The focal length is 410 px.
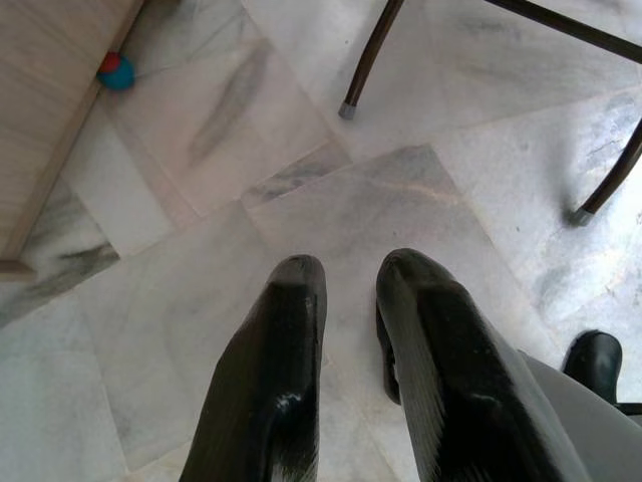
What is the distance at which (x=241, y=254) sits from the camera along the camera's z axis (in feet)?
2.301

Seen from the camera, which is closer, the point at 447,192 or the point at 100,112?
the point at 447,192

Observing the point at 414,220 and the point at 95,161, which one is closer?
the point at 414,220

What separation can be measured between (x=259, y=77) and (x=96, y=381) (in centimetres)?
60.5

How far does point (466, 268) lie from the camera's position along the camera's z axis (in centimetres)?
66.1

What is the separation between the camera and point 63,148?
2.320 feet

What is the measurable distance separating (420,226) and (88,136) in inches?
24.71

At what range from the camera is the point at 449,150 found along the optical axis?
0.683 meters

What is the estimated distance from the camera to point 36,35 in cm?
53.0

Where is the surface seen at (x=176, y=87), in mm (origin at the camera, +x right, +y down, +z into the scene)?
(-271, -281, 749)

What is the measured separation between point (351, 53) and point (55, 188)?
23.30 inches

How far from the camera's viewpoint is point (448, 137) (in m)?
0.685

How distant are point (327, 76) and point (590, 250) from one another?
1.714ft

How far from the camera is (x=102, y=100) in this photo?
2.512 ft

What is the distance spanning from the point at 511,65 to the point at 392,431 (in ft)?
2.085

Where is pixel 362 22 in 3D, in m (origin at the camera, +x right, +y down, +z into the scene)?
(0.069, -0.386, 0.720)

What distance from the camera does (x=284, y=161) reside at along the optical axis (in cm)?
70.8

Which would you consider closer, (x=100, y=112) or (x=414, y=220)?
(x=414, y=220)

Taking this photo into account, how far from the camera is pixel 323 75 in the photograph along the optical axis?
71.7cm

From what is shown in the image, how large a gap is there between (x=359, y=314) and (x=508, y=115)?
41.4cm

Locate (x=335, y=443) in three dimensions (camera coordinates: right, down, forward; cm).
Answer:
(1.9, 32.2, 64.9)
